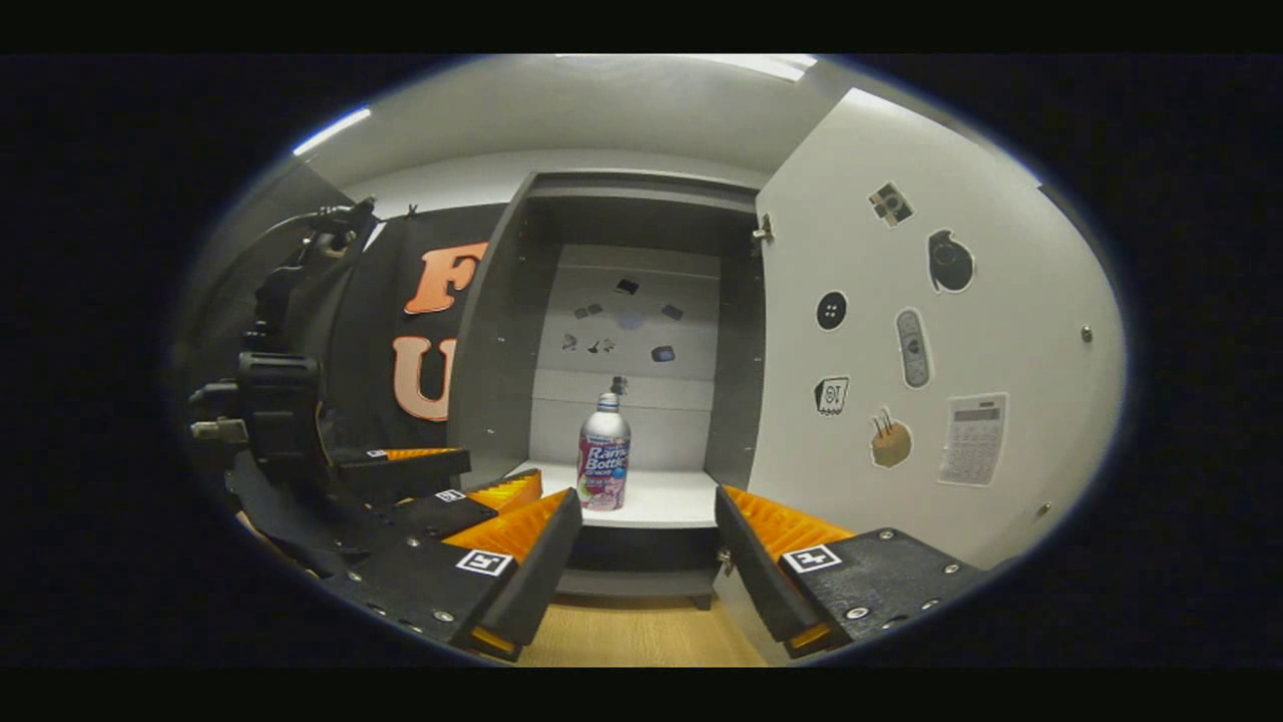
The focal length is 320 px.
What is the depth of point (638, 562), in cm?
55.0
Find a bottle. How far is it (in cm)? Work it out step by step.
Position in the image: (603, 434)
Edge pixels: (579, 448), (628, 454)
Apparent size = √((628 − 579)² + (454 − 448)²) = 49 px
Actual size ≈ 6.5 cm
Depth = focal length × actual size / apparent size = 320 × 6.5 / 49 = 42.4 cm
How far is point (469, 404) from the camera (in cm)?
35.4
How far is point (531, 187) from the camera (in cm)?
42.0
